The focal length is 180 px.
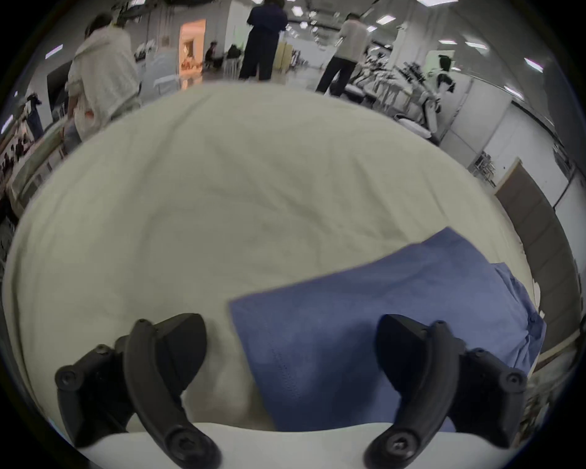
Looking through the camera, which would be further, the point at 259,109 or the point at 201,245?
the point at 259,109

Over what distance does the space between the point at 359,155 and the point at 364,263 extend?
20.1 centimetres

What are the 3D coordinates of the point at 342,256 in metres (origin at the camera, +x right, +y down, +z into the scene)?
(0.040, 0.018, 0.136)

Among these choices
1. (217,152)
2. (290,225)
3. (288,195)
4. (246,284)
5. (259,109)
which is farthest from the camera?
(259,109)

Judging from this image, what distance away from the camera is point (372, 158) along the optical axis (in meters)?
0.265

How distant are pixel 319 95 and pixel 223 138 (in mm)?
582

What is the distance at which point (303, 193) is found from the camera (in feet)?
0.569

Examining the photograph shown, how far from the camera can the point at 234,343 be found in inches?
3.42

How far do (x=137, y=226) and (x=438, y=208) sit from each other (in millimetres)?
398

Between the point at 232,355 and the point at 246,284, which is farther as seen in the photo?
the point at 246,284

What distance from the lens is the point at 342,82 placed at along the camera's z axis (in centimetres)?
196.7

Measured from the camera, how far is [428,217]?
0.662ft

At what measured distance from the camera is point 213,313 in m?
0.095

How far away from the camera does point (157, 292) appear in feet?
0.303

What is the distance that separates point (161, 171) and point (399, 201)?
0.299 m

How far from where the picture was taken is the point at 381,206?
0.614 ft

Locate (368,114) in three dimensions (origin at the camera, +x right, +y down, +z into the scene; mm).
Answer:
(283, -450, 523)

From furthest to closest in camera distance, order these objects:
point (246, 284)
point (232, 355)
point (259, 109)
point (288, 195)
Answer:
point (259, 109), point (288, 195), point (246, 284), point (232, 355)

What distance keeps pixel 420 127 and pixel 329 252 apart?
8.945ft

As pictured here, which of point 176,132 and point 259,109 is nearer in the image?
point 176,132

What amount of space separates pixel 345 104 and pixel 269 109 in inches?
16.64

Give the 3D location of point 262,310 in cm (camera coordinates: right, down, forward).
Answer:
(-1.8, 4.5, 9.8)

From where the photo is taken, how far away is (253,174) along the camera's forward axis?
17.7 centimetres
